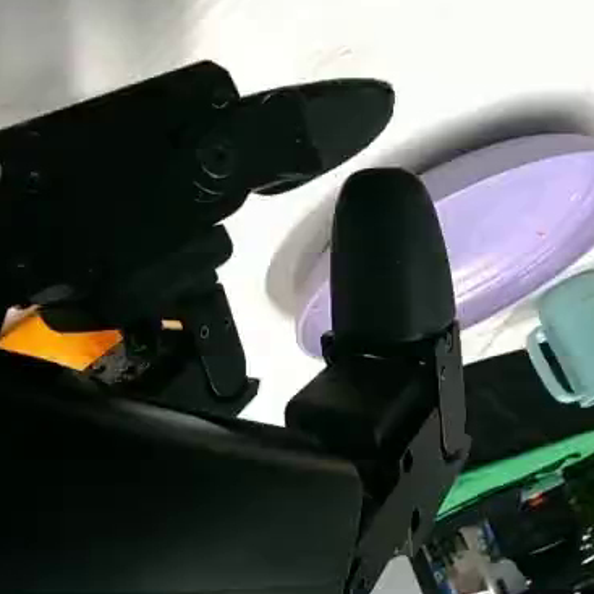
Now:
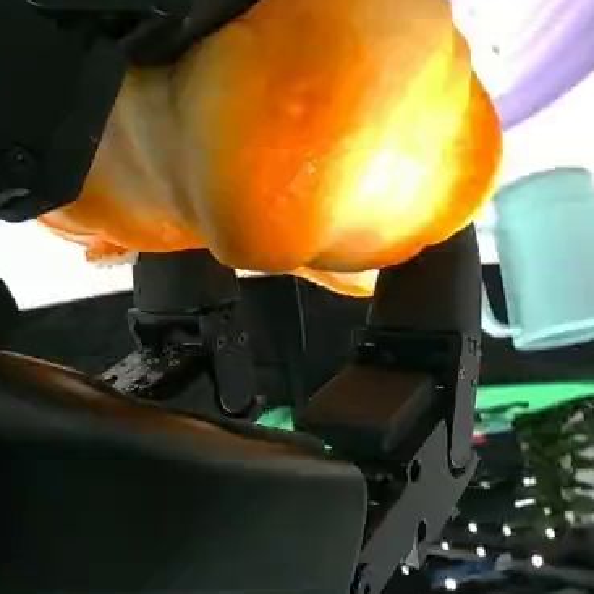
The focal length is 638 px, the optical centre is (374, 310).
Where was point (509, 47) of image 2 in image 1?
[548, 230]
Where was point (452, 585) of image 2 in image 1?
out of view
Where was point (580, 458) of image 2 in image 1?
out of view
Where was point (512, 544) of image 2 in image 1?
out of view
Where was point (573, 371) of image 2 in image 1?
out of view
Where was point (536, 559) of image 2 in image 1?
out of view
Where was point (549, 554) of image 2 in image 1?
out of view
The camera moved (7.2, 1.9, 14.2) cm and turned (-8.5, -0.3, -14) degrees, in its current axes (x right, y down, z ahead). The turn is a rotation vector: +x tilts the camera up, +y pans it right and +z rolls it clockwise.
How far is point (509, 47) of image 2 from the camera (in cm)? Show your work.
Same point in image 1: (548, 230)
Lens distortion: small
With the camera's turn undone = (548, 230) rotated by (8.5, 0.3, 14) degrees = (582, 179)
Disparity in y = 179 − 47 = 132 px
Pixels from centre = 179 − 310 = -131 px
Depth = (focal length × move down − pixels from centre × move ahead) ÷ disparity = (638 × 1.9 − (-131) × 14.2) ÷ 132 = (1212.2 − (-1860.2)) ÷ 132 = 3072.4 ÷ 132 = 23.3 cm
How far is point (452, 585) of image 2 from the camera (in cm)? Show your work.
Same point in image 1: out of view, so can't triangulate
Depth by eye ≈ 429.5 cm
